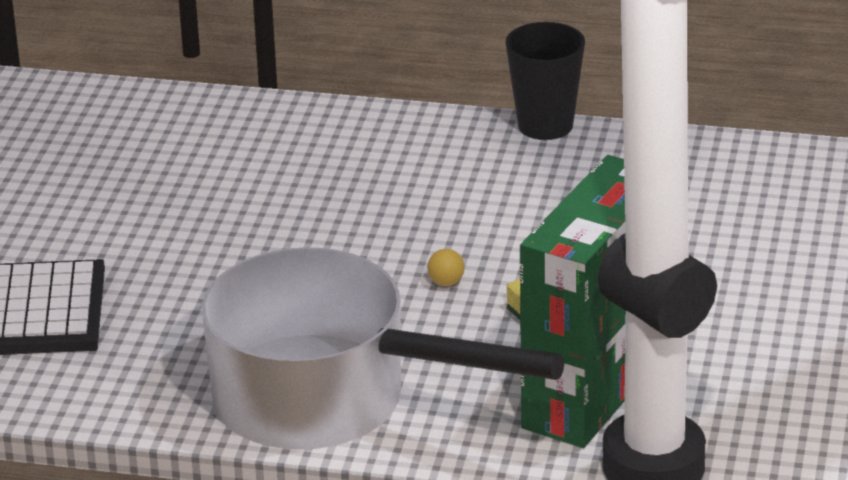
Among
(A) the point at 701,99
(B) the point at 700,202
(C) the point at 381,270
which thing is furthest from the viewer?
(A) the point at 701,99

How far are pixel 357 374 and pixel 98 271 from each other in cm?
34.9

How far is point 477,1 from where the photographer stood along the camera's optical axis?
191.78 inches

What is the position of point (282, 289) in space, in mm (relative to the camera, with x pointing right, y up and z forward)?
(-125, -44, 2626)

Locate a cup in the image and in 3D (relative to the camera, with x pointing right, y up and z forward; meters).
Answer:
[545, 77], at (0.118, 0.158, 2.878)

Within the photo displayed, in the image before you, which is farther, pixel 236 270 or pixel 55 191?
pixel 55 191

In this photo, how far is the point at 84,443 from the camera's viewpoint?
8.334 feet

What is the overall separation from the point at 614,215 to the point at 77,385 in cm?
50.7

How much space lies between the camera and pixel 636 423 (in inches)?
95.99

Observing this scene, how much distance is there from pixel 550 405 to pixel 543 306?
0.10 meters

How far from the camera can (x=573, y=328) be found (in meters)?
2.45

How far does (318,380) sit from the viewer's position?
8.146 feet

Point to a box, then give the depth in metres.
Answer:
(574, 310), 2.440 metres

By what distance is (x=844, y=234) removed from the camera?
9.106 feet

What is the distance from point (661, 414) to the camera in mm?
2426

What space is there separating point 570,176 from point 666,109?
61.5 cm

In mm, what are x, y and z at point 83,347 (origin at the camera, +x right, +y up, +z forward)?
(-304, -96, 2647)

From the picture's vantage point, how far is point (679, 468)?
243.9 cm

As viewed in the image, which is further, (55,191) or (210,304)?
(55,191)
